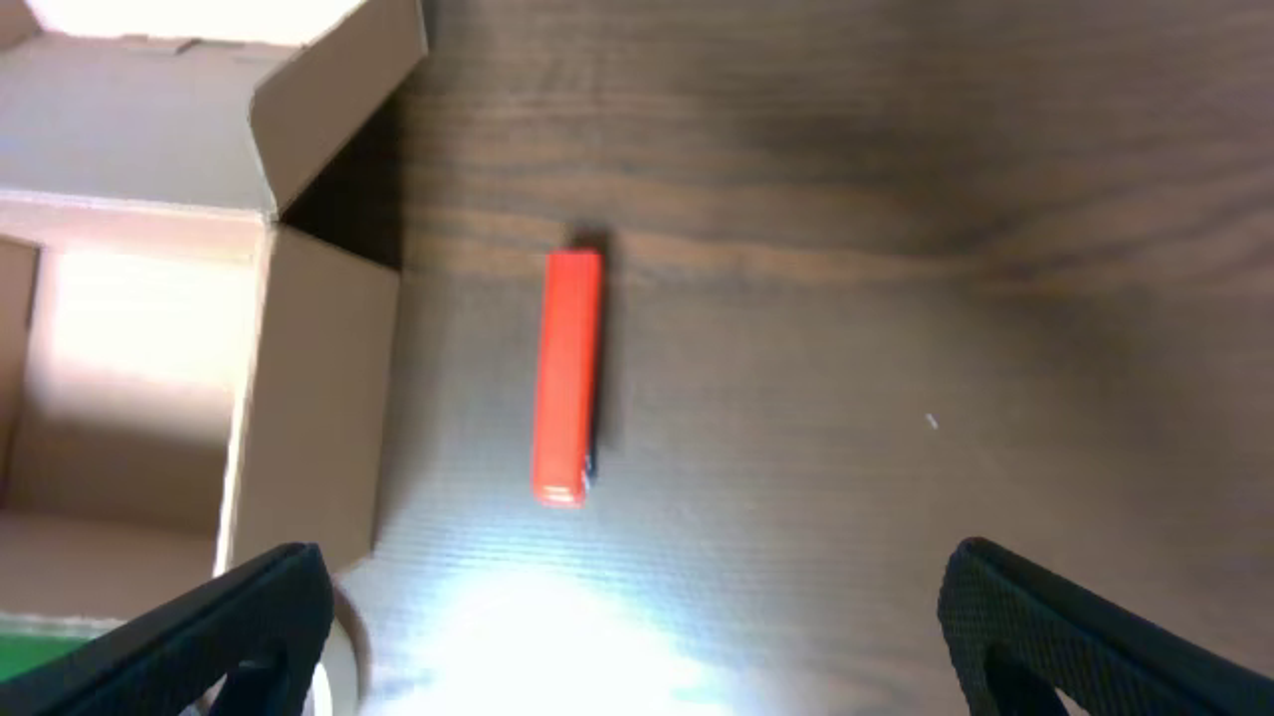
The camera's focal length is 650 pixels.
Prompt: If a curtain were drawn across the photo starting from the right edge, would the box at (196, 325) be hidden before the centre is?
a. yes
b. no
Response: b

Prompt: After a quarter turn to the left, which edge would the box at (196, 325) be closer to, the bottom or top?
a. top
b. bottom
Response: b

